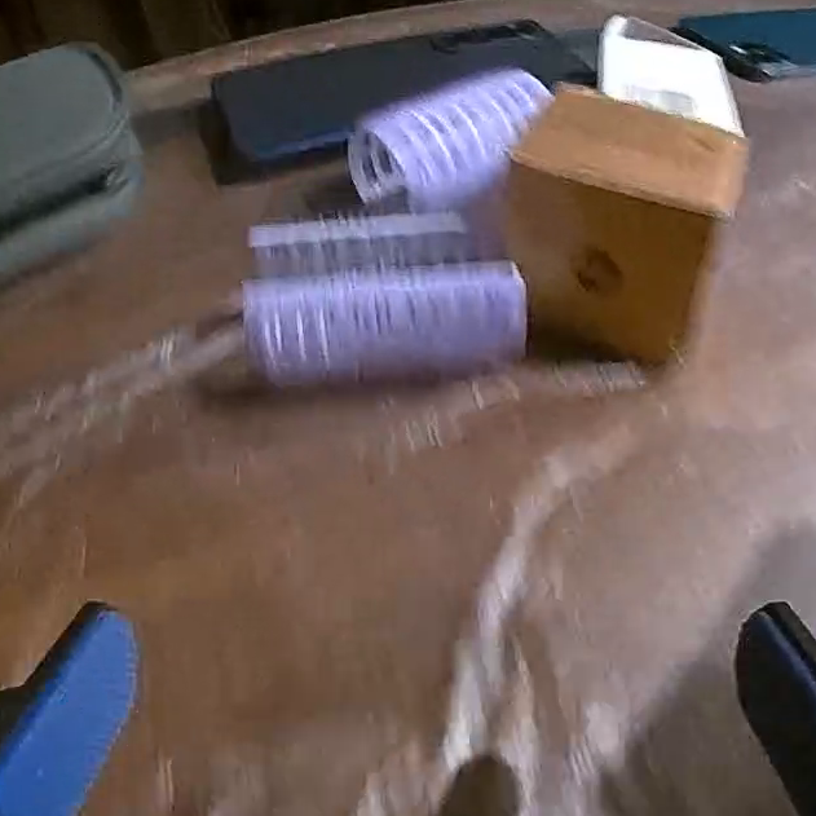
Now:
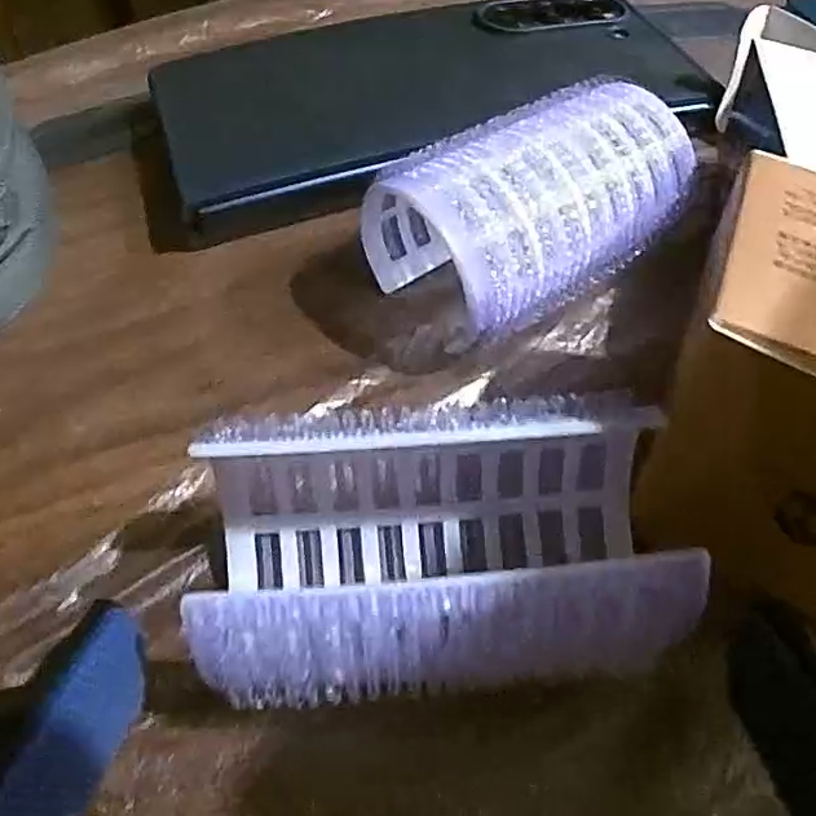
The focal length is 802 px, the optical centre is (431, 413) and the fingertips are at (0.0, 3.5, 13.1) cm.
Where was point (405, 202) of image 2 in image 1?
[375, 141]
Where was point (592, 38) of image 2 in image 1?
[512, 50]
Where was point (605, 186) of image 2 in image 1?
[491, 129]
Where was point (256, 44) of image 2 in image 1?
[284, 62]
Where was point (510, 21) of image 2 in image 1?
[454, 43]
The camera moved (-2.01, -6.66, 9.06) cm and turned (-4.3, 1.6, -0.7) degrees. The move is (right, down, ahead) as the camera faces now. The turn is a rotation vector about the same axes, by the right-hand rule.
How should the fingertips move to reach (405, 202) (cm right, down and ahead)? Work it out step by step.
Match in image 1: (375, 141)
Lens distortion: too large to triangulate
Estimated depth ≈ 14.9 cm
Right of the camera = (x - centre x) · depth / focal length = (405 - 431) · 14.9 / 802 = -0.5 cm
Down from the camera = (y - centre y) · depth / focal length = (202 - 413) · 14.9 / 802 = -3.9 cm
Offset = (right, down, depth) - fingertips = (-0.5, -3.9, 14.9) - (0.0, 3.5, 13.1) = (-0.5, -7.4, 1.8) cm
Would closing now pinch that exact spot? no
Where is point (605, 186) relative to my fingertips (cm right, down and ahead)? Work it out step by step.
Match in image 1: (491, 129)
Lens distortion: small
Corrected for the turn = (491, 129) rotated by (4.3, -1.6, 0.7) degrees = (474, 61)
Shift in x = 474 - 605 = -131 px
Pixels from centre = 474 - 431 = 43 px
Depth = (focal length · move right - pixels from centre · move ahead) / shift = (802 · (-2.01) - 43 · 9.06) / (-131) = (-1612.02 - 389.58) / (-131) = -2001.6 / (-131) = 15.3 cm
Right of the camera ≈ 3.5 cm
Down from the camera ≈ -4.5 cm
Offset = (right, down, depth) - fingertips = (3.5, -4.5, 15.3) - (0.0, 3.5, 13.1) = (3.5, -8.0, 2.2) cm
Would closing now pinch that exact spot? no
